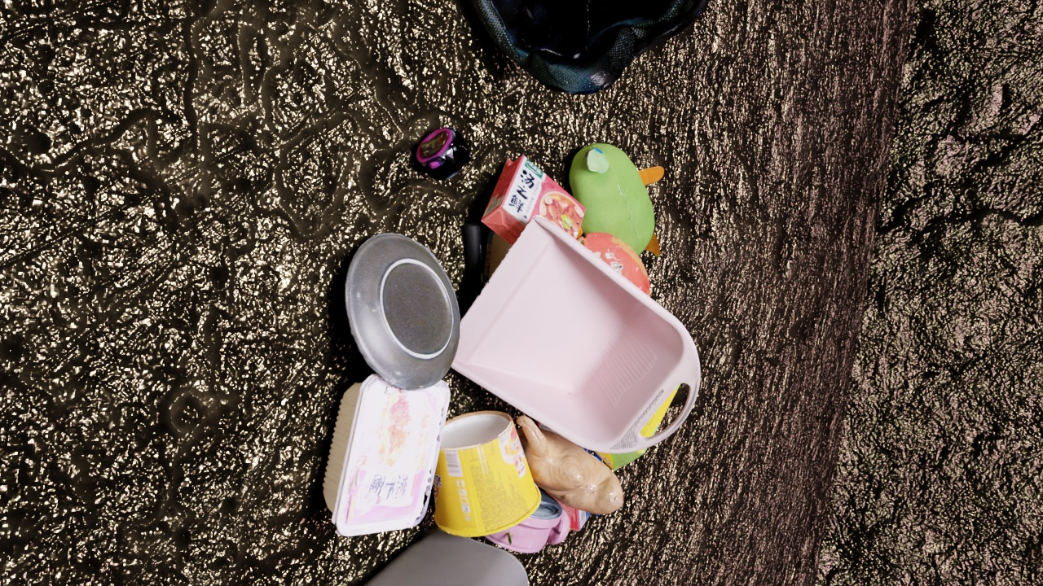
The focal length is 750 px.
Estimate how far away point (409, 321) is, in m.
0.81
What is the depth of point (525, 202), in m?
0.92
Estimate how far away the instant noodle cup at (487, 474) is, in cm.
92.8
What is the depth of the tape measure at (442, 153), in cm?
84.3
